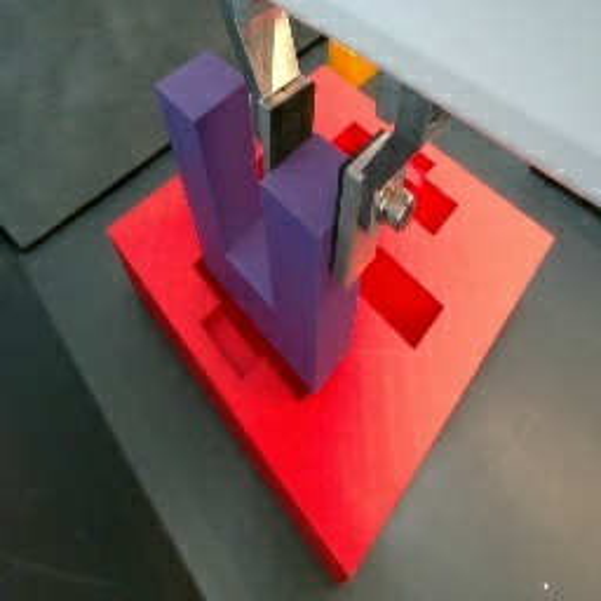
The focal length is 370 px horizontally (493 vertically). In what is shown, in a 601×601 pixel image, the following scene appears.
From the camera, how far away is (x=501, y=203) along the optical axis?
276mm

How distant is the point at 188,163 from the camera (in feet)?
0.587

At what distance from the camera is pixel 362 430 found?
0.662 feet

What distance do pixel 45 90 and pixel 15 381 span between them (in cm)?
21.6

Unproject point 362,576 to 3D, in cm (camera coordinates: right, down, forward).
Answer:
(4.1, 12.3, 21.9)

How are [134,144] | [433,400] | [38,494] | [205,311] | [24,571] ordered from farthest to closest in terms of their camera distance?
[134,144], [205,311], [433,400], [38,494], [24,571]

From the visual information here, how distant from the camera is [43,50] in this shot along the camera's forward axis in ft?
1.031

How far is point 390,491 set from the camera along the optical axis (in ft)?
0.617

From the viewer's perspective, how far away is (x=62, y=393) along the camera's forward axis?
0.234 metres

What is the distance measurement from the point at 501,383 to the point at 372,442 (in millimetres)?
134

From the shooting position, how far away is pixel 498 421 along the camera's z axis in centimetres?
26.0

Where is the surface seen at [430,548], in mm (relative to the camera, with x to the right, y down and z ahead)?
(85, 114, 225)

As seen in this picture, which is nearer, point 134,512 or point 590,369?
point 134,512

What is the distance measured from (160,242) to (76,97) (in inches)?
6.57

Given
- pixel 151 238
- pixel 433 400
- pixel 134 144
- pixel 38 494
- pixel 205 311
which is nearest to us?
pixel 38 494

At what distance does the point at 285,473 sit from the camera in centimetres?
19.2

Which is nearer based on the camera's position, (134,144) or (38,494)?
(38,494)

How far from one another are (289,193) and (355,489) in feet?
0.395

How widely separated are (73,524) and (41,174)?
0.251 meters

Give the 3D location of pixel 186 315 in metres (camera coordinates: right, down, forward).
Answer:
(-0.067, 0.006, 0.232)

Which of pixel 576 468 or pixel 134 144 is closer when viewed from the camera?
pixel 576 468

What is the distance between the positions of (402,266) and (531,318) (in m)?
0.131

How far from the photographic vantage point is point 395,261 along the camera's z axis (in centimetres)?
25.3
